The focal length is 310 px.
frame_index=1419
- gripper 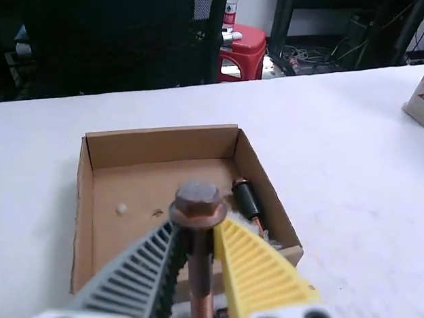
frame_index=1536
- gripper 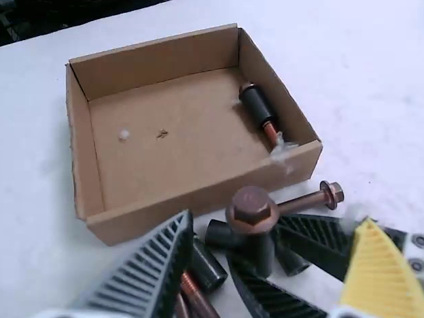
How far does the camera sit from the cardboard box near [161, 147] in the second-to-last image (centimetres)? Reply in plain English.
Looks like 32.6 centimetres.
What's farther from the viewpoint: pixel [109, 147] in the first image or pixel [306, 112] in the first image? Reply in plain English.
My answer is pixel [306, 112] in the first image.
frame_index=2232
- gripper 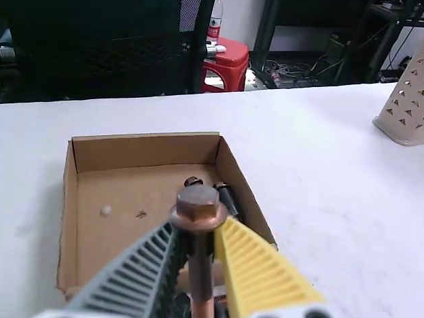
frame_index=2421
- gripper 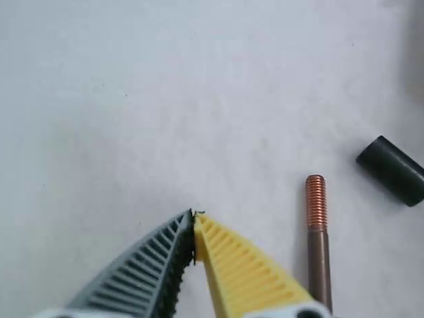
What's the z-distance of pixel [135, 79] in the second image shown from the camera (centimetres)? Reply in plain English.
It's roughly 27.6 centimetres from the lens.
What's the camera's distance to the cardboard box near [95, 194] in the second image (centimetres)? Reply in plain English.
Maybe 21.4 centimetres.
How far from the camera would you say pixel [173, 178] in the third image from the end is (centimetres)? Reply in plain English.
About 23.8 centimetres from the camera.
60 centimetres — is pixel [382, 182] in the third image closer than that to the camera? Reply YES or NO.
YES.
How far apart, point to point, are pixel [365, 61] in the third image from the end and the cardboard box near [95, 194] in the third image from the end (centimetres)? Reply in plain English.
They're about 30.7 centimetres apart.
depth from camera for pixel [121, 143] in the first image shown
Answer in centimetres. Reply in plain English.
Around 30.4 centimetres.
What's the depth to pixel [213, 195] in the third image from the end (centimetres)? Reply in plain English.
It's about 20.8 centimetres away.
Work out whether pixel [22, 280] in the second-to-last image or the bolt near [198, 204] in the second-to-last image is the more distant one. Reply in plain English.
I'd go with pixel [22, 280] in the second-to-last image.
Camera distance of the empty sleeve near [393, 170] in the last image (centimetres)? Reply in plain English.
Estimated at 16.8 centimetres.
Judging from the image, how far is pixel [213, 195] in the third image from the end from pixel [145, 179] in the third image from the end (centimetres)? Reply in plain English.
It comes to 5.9 centimetres.
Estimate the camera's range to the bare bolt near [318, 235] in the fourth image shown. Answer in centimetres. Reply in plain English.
Close to 16.4 centimetres.
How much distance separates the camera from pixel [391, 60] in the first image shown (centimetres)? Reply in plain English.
About 155.3 centimetres.
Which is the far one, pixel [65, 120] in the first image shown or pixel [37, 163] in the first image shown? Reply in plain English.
Farther: pixel [65, 120] in the first image shown
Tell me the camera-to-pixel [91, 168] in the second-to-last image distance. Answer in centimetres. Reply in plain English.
Roughly 31.5 centimetres from the viewpoint.
